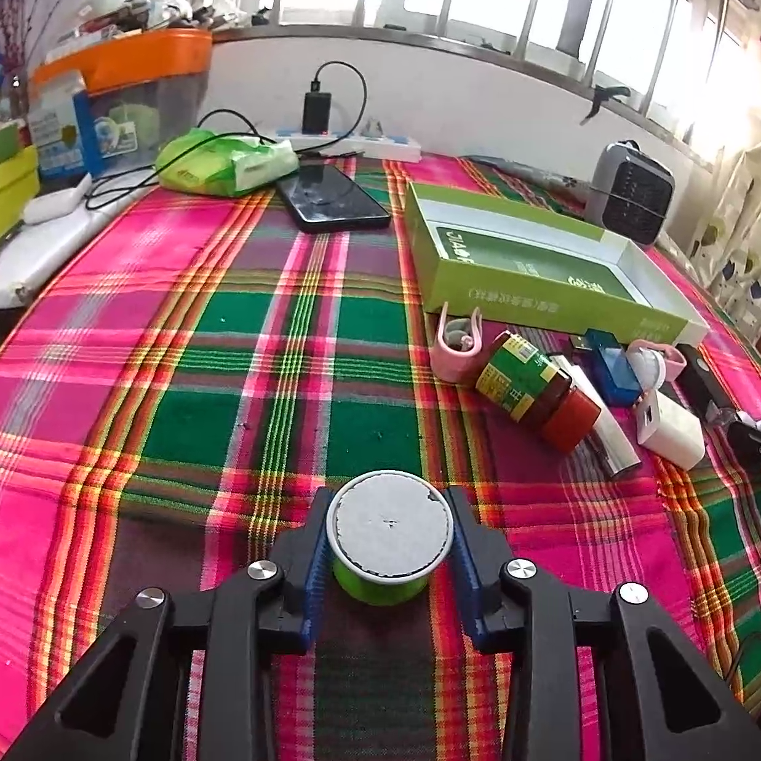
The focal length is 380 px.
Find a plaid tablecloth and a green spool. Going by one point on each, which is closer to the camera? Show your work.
Plaid tablecloth: pixel (154, 381), depth: about 15.0 cm
Green spool: pixel (384, 537), depth: about 9.4 cm
Compare the depths: 9.4 < 15.0
Closer to the camera: green spool
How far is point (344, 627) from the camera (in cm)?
10.1
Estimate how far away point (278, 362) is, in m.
0.17
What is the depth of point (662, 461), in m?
0.17
